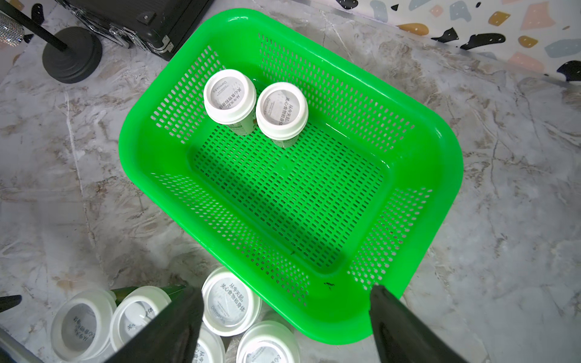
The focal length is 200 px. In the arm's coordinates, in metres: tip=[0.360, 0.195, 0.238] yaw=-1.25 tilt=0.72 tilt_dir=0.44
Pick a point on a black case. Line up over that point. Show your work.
Black case: pixel (154, 24)
Spot straight below the gripper: (301, 255)
Offset right in the image ~ -0.240 m
Offset up in the image ~ 0.340 m
Image right, in the arm's axes = (cos(yaw), sin(yaw)) = (cos(-1.25), sin(-1.25)) = (0.315, -0.949)
Image up, in the arm's axes = (-sin(yaw), cos(yaw)) = (0.949, 0.315)
Move = offset right * image right + offset up * image up = -0.240 * (0.315, -0.949) + 0.340 * (0.949, 0.315) = (0.247, 0.335) m
New position = tip + move = (0.360, 0.195) + (0.247, 0.335) = (0.607, 0.530) m
Length of the move = sqrt(0.247**2 + 0.335**2) = 0.416 m
Lined up before moving (within 0.02 m)? 0.416 >= 0.02, so no
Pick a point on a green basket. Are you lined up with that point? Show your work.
Green basket: pixel (319, 217)
Spot straight below the gripper: (301, 255)
Offset right in the image ~ 0.028 m
Offset up in the image ~ 0.052 m
Image right, in the arm's axes = (cos(yaw), sin(yaw)) = (cos(-1.25), sin(-1.25)) = (0.315, -0.949)
Image up, in the arm's axes = (-sin(yaw), cos(yaw)) = (0.949, 0.315)
Move = offset right * image right + offset up * image up = 0.028 * (0.315, -0.949) + 0.052 * (0.949, 0.315) = (0.058, -0.010) m
New position = tip + move = (0.360, 0.195) + (0.058, -0.010) = (0.418, 0.185) m
Length of the move = sqrt(0.058**2 + (-0.010)**2) = 0.059 m
Lined up (within 0.02 m)? 0.059 >= 0.02, so no
